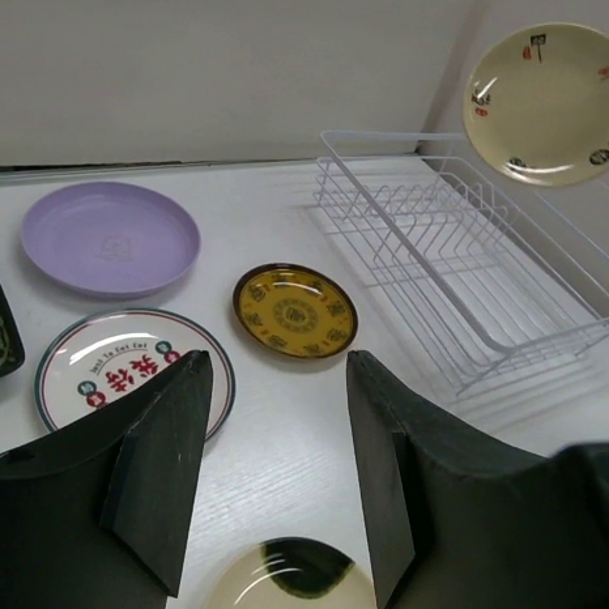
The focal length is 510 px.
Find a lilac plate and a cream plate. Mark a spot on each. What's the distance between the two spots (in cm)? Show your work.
Lilac plate: pixel (111, 239), depth ≈ 60.8 cm
Cream plate: pixel (290, 573), depth ≈ 40.1 cm
Offset across the image ≈ 36.0 cm
Depth offset = 60.8 − 40.1 = 20.7 cm
Straight-line distance = √(offset across the image² + depth offset²) = √(36.0² + 20.7²) = 41.5 cm
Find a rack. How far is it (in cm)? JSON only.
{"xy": [459, 259], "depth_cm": 79.2}
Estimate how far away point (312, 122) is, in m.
0.871
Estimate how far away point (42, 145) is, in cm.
66.7
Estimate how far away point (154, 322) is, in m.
0.544
